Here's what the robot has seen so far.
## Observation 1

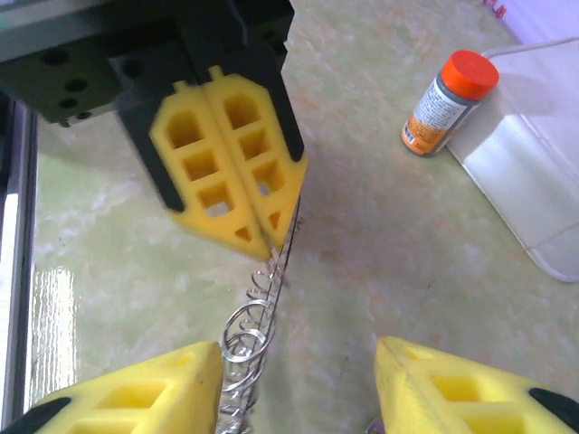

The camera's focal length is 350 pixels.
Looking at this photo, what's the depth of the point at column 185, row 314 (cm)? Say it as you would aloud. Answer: Twenty-eight centimetres.
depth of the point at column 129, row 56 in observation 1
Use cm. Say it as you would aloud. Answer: Ten centimetres.
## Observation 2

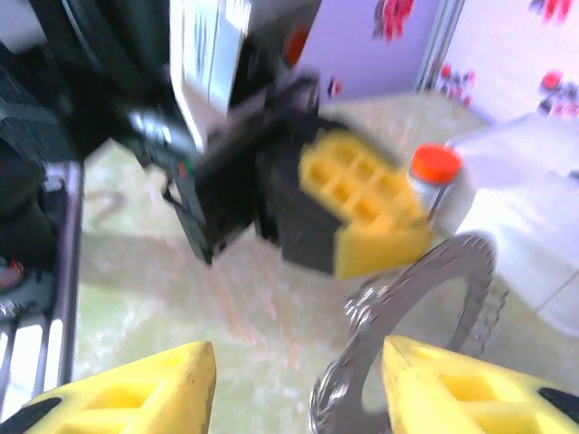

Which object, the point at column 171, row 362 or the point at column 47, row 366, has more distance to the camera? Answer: The point at column 47, row 366.
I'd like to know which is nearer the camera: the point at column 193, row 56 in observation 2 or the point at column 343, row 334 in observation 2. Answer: The point at column 193, row 56 in observation 2.
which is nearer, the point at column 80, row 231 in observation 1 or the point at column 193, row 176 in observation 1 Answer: The point at column 193, row 176 in observation 1.
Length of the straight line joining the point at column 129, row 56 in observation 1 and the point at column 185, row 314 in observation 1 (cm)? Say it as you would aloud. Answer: Twenty-two centimetres.
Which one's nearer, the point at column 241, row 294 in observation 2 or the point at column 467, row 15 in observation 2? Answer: The point at column 241, row 294 in observation 2.
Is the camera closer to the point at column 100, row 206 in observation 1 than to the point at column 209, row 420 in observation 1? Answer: No.
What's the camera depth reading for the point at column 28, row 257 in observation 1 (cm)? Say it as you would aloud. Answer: Twenty-eight centimetres.
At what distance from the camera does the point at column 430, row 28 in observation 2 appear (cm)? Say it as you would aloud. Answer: Seventy-five centimetres.
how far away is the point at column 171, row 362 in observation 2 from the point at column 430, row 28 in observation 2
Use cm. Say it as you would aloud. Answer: Eighty-seven centimetres.
